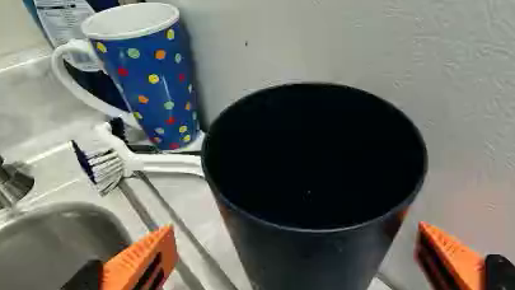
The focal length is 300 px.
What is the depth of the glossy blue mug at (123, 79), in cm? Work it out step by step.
True size ≈ 12.6 cm
Edges: (67, 87), (191, 71)
Size in the image = √((191 − 67)² + (87 − 71)²) = 125 px
Depth = focal length × true size ÷ size in the image = 300 × 12.6 ÷ 125 = 30.2 cm
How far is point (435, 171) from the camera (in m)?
0.166
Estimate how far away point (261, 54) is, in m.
0.239
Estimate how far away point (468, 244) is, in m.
0.172
